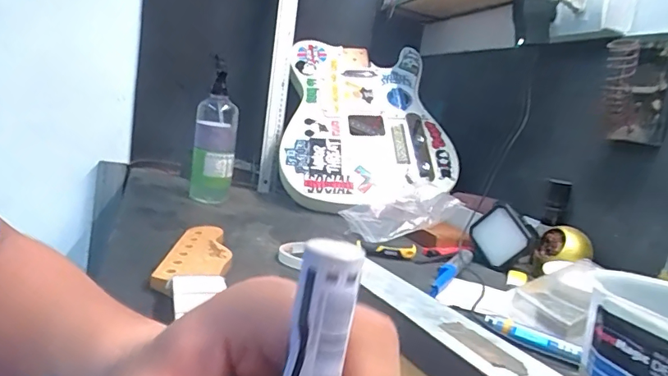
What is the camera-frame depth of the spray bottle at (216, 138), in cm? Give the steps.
Edges: (220, 57), (205, 203)
Physical size across the view ≈ 24.1 cm
Size in pixels = √((220 − 205)² + (203 − 57)²) = 147 px
Focal length ≈ 490 px
Distance from the camera = focal length × physical size ÷ size in pixels = 490 × 24.1 ÷ 147 = 80.3 cm
